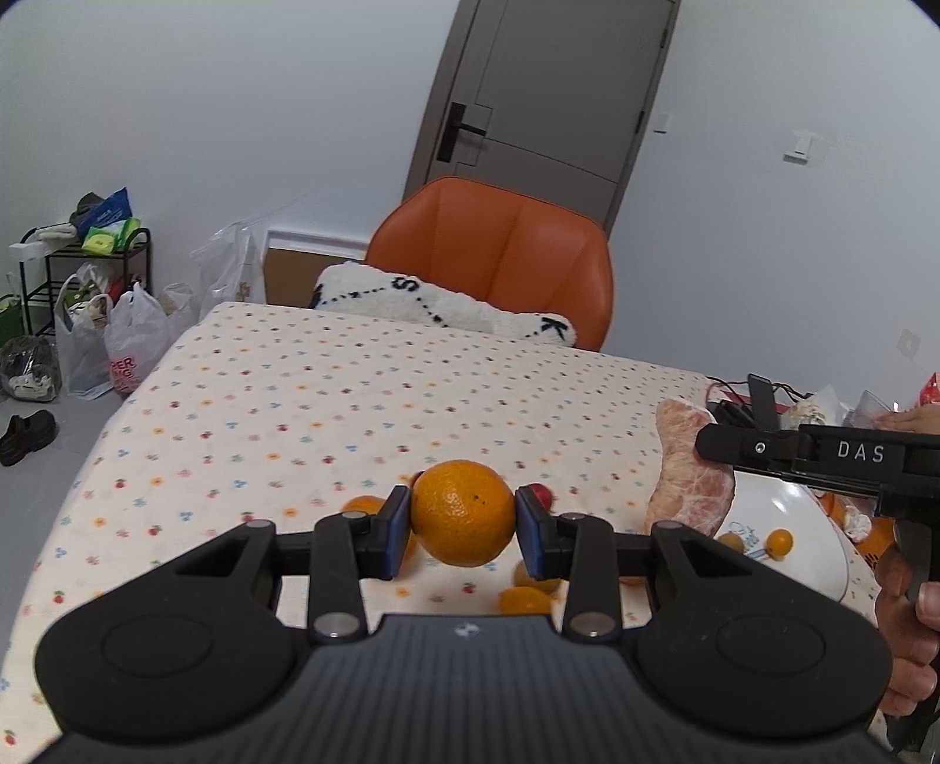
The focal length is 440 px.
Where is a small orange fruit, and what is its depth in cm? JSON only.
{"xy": [462, 505], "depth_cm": 13.6}
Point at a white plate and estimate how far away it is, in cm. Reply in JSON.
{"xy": [765, 505], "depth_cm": 34.2}
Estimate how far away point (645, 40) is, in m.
1.28
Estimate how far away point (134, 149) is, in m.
1.13
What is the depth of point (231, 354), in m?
0.35
